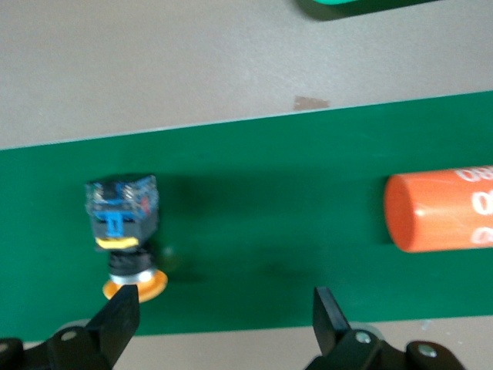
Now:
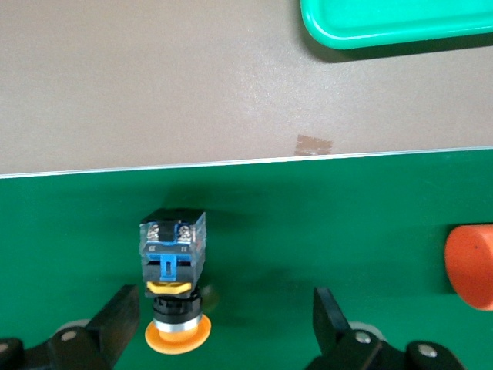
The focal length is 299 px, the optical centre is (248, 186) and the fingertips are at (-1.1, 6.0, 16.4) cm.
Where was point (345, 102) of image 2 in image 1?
[341, 60]
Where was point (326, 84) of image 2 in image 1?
[321, 43]
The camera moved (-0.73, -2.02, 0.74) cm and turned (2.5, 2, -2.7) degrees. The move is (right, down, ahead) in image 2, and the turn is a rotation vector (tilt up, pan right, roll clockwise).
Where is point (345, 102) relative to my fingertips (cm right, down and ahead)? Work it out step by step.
Same point in image 1: (341, 60)
Lens distortion: small
With the camera's turn undone = (341, 60) rotated by (-2.5, -2, 2.7) degrees = (334, 80)
Parallax in y = 80 - 102 = -22 px
Pixels from centre = 80 - 186 = -106 px
Depth = (focal length * move down - pixels from centre * move ahead) / parallax = (299 * (-2.02) - (-106) * 0.74) / (-22) = (-603.98 - (-78.44)) / (-22) = -525.54 / (-22) = 23.9 cm
Right of the camera = (x - centre x) * depth / focal length = (345 - 248) * 23.9 / 299 = 7.8 cm
Down from the camera = (y - centre y) * depth / focal length = (102 - 186) * 23.9 / 299 = -6.7 cm
From the fingertips = (right, down, depth) - fingertips = (7.8, -6.7, 23.9) - (-1.1, 6.0, 16.4) = (8.9, -12.7, 7.5) cm
Is that point where the fingertips would close? no
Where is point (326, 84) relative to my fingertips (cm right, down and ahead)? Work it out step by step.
Same point in image 1: (321, 43)
Lens distortion: small
With the camera's turn undone = (321, 43) rotated by (-2.5, -2, 2.7) degrees = (315, 63)
Parallax in y = 63 - 84 = -21 px
Pixels from centre = 63 - 186 = -123 px
Depth = (focal length * move down - pixels from centre * move ahead) / parallax = (299 * (-2.02) - (-123) * 0.74) / (-21) = (-603.98 - (-91.02)) / (-21) = -512.96 / (-21) = 24.4 cm
Right of the camera = (x - centre x) * depth / focal length = (326 - 248) * 24.4 / 299 = 6.4 cm
Down from the camera = (y - centre y) * depth / focal length = (84 - 186) * 24.4 / 299 = -8.3 cm
From the fingertips = (right, down, depth) - fingertips = (6.4, -8.3, 24.4) - (-1.1, 6.0, 16.4) = (7.5, -14.3, 8.0) cm
Is that point where the fingertips would close? no
